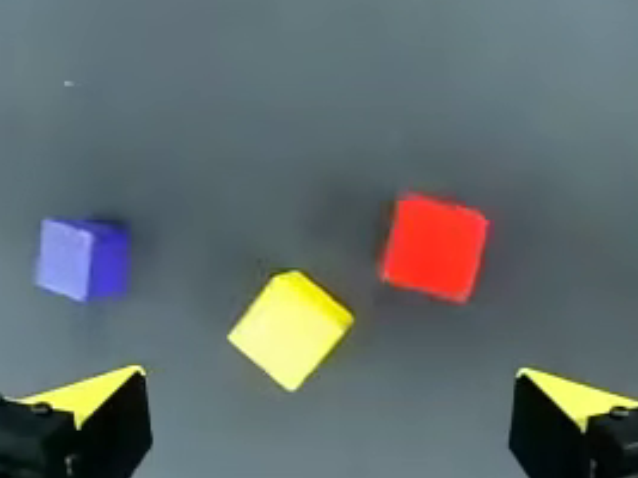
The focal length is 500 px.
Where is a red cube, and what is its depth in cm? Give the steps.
Pixel: (436, 244)
Edge pixels: (387, 236), (482, 259)
Apparent size = √((482 − 387)² + (259 − 236)²) = 98 px
Real size ≈ 3.3 cm
Distance = focal length × real size / apparent size = 500 × 3.3 / 98 = 16.8 cm
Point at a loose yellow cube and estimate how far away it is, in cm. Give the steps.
Pixel: (287, 328)
Edge pixels: (253, 299), (326, 357)
Apparent size = √((326 − 253)² + (357 − 299)²) = 93 px
Real size ≈ 3.3 cm
Distance = focal length × real size / apparent size = 500 × 3.3 / 93 = 17.7 cm
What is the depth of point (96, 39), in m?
0.230
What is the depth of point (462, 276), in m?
0.162
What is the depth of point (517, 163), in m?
0.191
